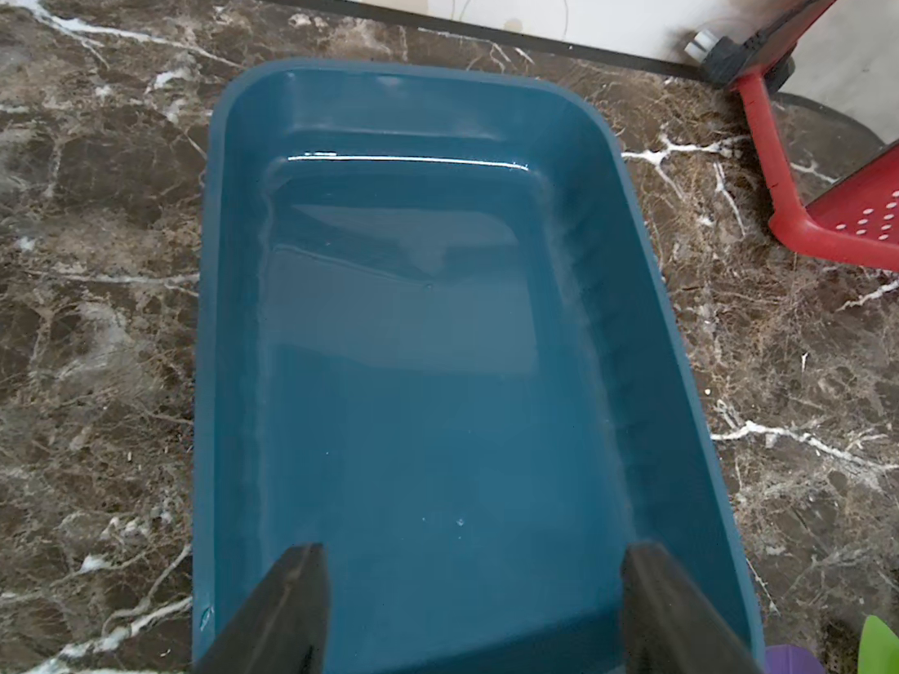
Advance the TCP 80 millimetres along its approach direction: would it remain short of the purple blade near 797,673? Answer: yes
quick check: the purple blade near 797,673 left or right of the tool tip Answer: right
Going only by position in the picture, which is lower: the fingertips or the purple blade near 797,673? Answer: the purple blade near 797,673
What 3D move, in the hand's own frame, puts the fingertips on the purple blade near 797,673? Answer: right by 187 millimetres; down by 253 millimetres; forward by 118 millimetres
